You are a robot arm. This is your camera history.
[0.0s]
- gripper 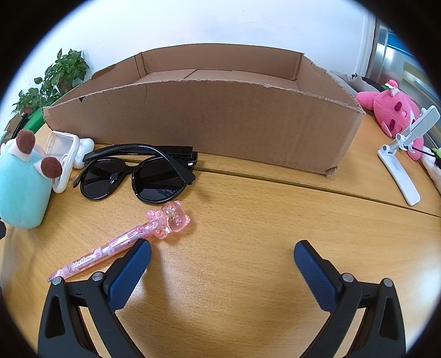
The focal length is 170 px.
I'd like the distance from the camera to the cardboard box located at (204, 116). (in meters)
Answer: 0.122 meters
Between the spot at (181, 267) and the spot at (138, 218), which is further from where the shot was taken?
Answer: The spot at (138, 218)
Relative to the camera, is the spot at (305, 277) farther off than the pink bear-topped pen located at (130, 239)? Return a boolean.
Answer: False
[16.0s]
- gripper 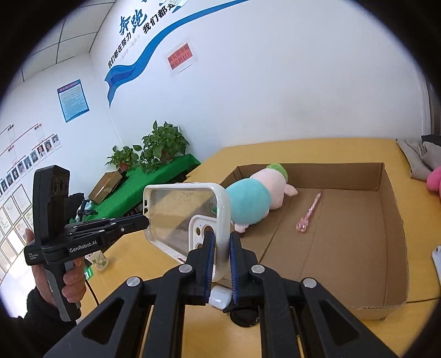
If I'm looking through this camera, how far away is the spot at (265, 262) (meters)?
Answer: 0.296 meters
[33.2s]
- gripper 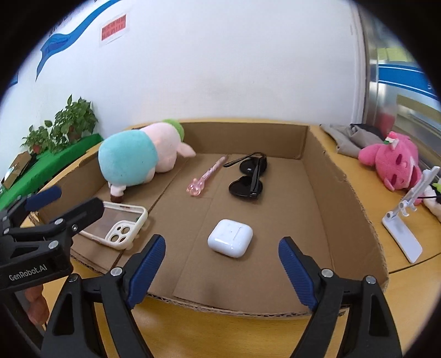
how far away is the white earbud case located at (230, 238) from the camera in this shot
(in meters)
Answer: 0.174 meters
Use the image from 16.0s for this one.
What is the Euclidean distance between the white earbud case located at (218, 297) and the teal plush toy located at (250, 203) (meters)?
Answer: 0.193 meters
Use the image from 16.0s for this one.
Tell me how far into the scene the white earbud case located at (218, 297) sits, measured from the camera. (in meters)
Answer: 0.249 meters
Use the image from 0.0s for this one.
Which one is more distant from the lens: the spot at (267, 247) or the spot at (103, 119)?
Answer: The spot at (103, 119)
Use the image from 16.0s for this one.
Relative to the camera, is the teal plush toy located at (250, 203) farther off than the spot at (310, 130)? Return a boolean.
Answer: False
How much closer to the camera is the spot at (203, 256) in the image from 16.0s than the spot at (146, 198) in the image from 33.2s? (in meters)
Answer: 0.173 meters
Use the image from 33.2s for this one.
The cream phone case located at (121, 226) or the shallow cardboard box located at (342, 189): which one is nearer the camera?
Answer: The shallow cardboard box
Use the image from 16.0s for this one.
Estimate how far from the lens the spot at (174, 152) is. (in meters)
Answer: 1.211 meters
